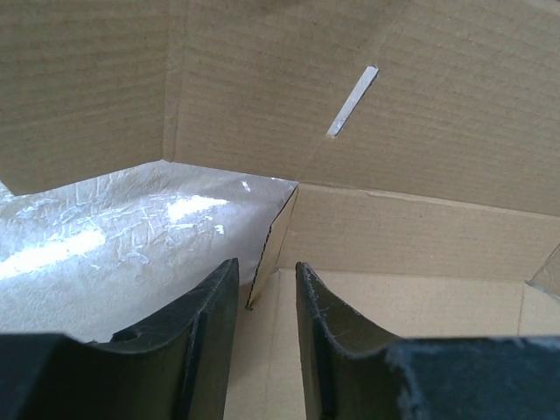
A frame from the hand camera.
* **estimated 3D distance, point (365, 206) to point (384, 36):** 8.5 cm
* **more distant: point (95, 334) or point (384, 36):** point (95, 334)
* **point (179, 126) to point (95, 334) straight line:** 10.9 cm
* **camera depth of point (179, 126):** 11.3 cm
* **camera proximity point (365, 206) vs point (465, 260):** point (365, 206)
* **point (534, 163) camera depth:** 14.7 cm
* **point (128, 295) camera depth:** 16.2 cm
